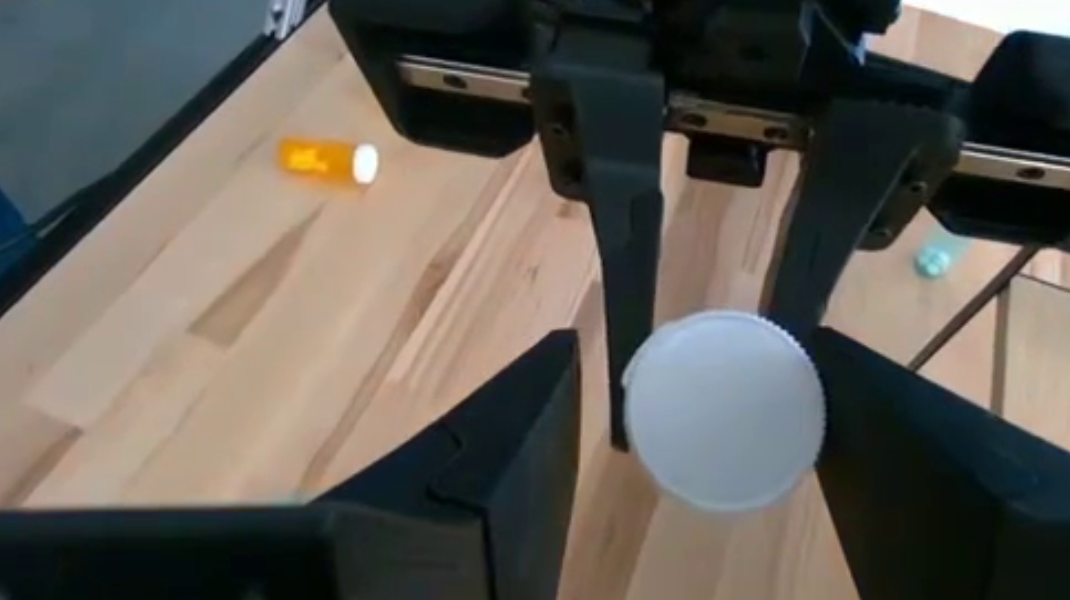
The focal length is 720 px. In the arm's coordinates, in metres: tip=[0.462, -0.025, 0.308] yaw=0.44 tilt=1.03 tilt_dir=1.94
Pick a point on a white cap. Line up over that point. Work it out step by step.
White cap: pixel (721, 412)
Spot straight below the gripper: (705, 355)
Gap right in the image: about 0.000 m
Gap up in the image: about -0.012 m
Image right, in the arm's axes = (cos(yaw), sin(yaw)) = (cos(0.44), sin(0.44)) = (0.905, 0.426)
Image up, in the arm's axes = (-sin(yaw), cos(yaw)) = (-0.426, 0.905)
Move = gap right * image right + gap up * image up = 0.000 * (0.905, 0.426) + (-0.012) * (-0.426, 0.905) = (0.005, -0.011) m
New position = tip + move = (0.462, -0.025) + (0.005, -0.011) = (0.467, -0.036) m
Length of the move = sqrt(0.005^2 + (-0.011)^2) = 0.012 m
Lined up already (within 0.02 m)? 0.012 < 0.02, so yes
